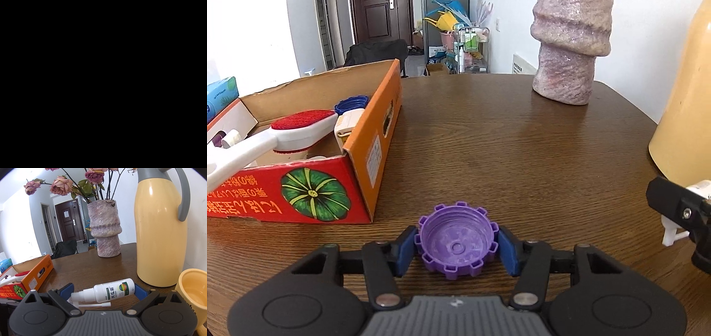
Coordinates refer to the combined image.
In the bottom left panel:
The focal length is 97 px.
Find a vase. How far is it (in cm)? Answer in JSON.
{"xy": [104, 230], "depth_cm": 34.8}
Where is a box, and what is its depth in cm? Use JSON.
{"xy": [37, 271], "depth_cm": 28.3}
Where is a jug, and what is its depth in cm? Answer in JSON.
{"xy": [160, 232], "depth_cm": 15.8}
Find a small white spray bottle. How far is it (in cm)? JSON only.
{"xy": [113, 292], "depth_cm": 12.0}
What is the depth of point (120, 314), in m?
0.053
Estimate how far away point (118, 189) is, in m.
0.748
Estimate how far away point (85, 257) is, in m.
0.458
